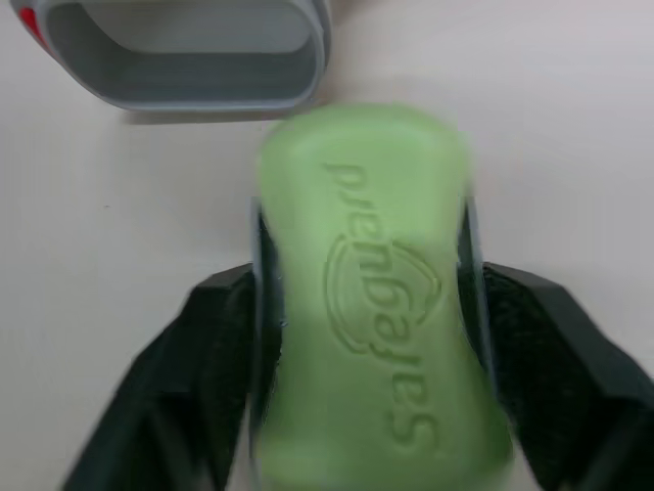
Question: Camera-to-spot at [410, 326] range (cm)?
Answer: Somewhere near 7.3 cm.

Question: how far is the spot at [448, 430] from the spot at [431, 281] in real life
Give it in cm.
Answer: They're about 2.6 cm apart.

Question: How far away does the spot at [427, 135] sit from the point where this was shot (cm)?
Answer: Estimated at 8.2 cm.

Question: What's the camera depth reading for the spot at [356, 197] (cm)?
Answer: Close to 8.0 cm.

